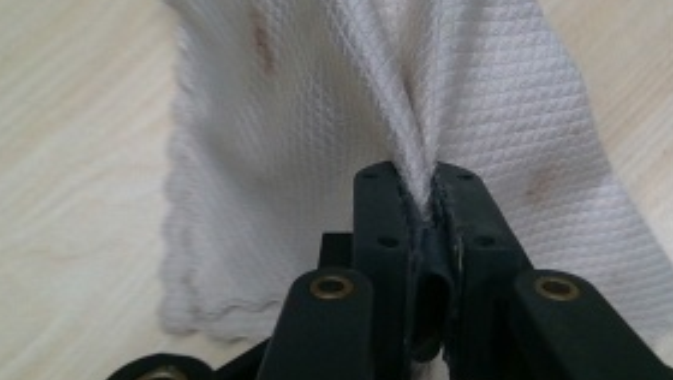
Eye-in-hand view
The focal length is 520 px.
The distance between the lens and the surface at <558, 30> is 0.17 m.
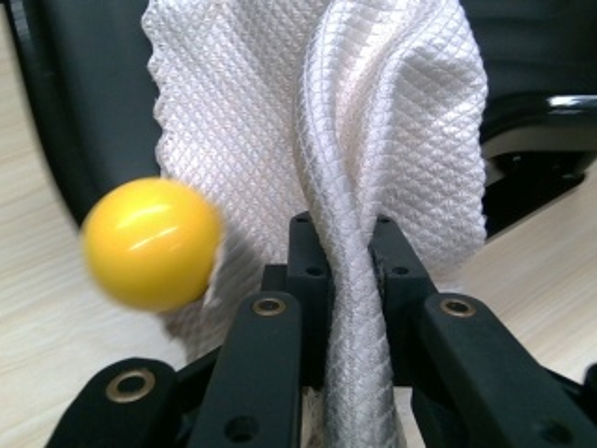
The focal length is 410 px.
The distance between the lens and the shiny yellow ball knob located at <152, 243> is 0.09 m.
